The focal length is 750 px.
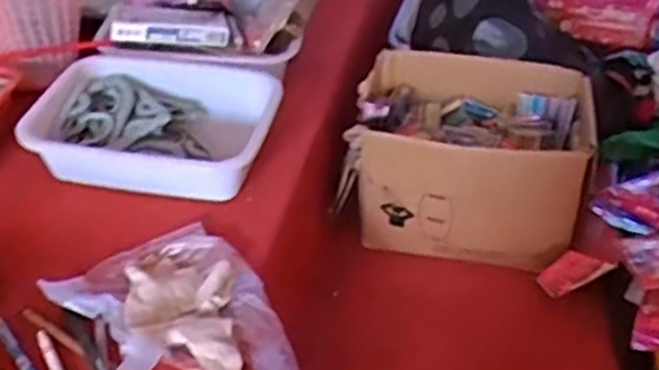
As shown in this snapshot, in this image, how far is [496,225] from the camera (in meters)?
1.020

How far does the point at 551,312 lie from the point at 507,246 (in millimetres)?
105

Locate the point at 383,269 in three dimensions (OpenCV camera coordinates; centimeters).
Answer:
(7.7, 12.0, 107.8)

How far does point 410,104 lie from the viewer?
3.776 ft

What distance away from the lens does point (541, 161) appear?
3.043 ft

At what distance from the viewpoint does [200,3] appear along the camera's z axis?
1147mm

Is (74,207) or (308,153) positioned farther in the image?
(308,153)

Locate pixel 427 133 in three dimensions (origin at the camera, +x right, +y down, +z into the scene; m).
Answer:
(0.140, -0.074, 1.076)

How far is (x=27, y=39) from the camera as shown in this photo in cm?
104.3

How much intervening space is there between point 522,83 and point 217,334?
597mm

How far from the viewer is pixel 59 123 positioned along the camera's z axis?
38.16 inches

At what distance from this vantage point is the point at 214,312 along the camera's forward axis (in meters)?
0.773

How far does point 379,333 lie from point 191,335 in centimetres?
37.8

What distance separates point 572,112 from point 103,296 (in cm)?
67.6

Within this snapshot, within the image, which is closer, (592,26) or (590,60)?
(590,60)

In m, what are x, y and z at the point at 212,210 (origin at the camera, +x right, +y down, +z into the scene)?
(-0.137, 0.030, 0.885)

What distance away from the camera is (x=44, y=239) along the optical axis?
92.5 cm

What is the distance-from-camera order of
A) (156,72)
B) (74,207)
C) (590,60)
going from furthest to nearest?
(590,60) > (156,72) > (74,207)

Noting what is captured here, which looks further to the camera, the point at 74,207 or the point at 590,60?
the point at 590,60

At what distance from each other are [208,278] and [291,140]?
0.990 ft

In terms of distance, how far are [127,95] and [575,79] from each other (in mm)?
612

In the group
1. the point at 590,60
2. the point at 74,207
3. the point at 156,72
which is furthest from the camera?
the point at 590,60

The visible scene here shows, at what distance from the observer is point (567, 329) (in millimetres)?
982
